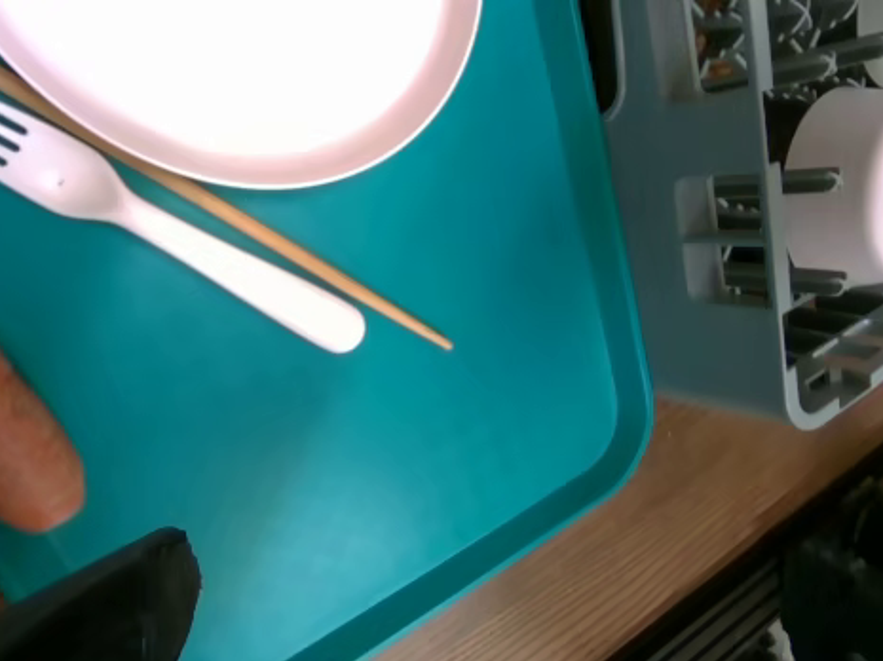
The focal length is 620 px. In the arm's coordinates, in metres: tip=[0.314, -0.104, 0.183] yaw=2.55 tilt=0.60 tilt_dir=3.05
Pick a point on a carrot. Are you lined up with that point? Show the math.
Carrot: at (10, 449)
Spot straight below the gripper: (257, 351)
Offset right in the image ≈ -0.082 m
Offset up in the image ≈ -0.020 m
Image right, in the arm's axes = (cos(yaw), sin(yaw)) = (cos(2.55), sin(2.55)) = (-0.830, 0.558)
Image up, in the arm's axes = (-sin(yaw), cos(yaw)) = (-0.558, -0.830)
Move = offset right · image right + offset up · image up = -0.082 · (-0.830, 0.558) + (-0.020) · (-0.558, -0.830) = (0.079, -0.029) m
Goal = tip + move = (0.314, -0.104) + (0.079, -0.029) = (0.393, -0.133) m
Length of the move = √(0.079² + (-0.029)²) = 0.084 m
Lined up (within 0.02 m)? 0.084 ≥ 0.02, so no
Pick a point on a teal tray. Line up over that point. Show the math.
Teal tray: at (365, 473)
Spot straight below the gripper: (257, 351)
Offset right in the image ≈ 0.046 m
Offset up in the image ≈ -0.063 m
Image right, in the arm's axes = (cos(yaw), sin(yaw)) = (cos(2.55), sin(2.55)) = (-0.830, 0.558)
Image up, in the arm's axes = (-sin(yaw), cos(yaw)) = (-0.558, -0.830)
Move = offset right · image right + offset up · image up = 0.046 · (-0.830, 0.558) + (-0.063) · (-0.558, -0.830) = (-0.003, 0.078) m
Goal = tip + move = (0.314, -0.104) + (-0.003, 0.078) = (0.311, -0.026) m
Length of the move = √((-0.003)² + 0.078²) = 0.078 m
Lined up before moving (within 0.02 m)? 0.078 ≥ 0.02, so no
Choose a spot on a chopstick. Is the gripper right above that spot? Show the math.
Chopstick: at (221, 209)
Spot straight below the gripper: (257, 351)
Offset right in the image ≈ -0.010 m
Offset up in the image ≈ 0.057 m
Image right, in the arm's axes = (cos(yaw), sin(yaw)) = (cos(2.55), sin(2.55)) = (-0.830, 0.558)
Image up, in the arm's axes = (-sin(yaw), cos(yaw)) = (-0.558, -0.830)
Move = offset right · image right + offset up · image up = -0.010 · (-0.830, 0.558) + 0.057 · (-0.558, -0.830) = (-0.024, -0.053) m
Goal = tip + move = (0.314, -0.104) + (-0.024, -0.053) = (0.290, -0.157) m
Length of the move = √((-0.024)² + (-0.053)²) = 0.058 m
Lined up (within 0.02 m)? 0.058 ≥ 0.02, so no
